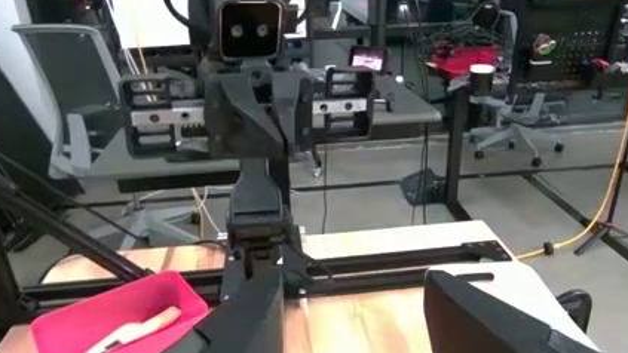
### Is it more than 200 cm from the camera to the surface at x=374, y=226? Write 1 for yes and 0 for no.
1

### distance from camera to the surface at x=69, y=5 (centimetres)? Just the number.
326.6

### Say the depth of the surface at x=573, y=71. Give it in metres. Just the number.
2.261

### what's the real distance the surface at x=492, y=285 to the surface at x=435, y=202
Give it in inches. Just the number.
93.5

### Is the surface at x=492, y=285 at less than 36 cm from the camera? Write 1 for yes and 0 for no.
0

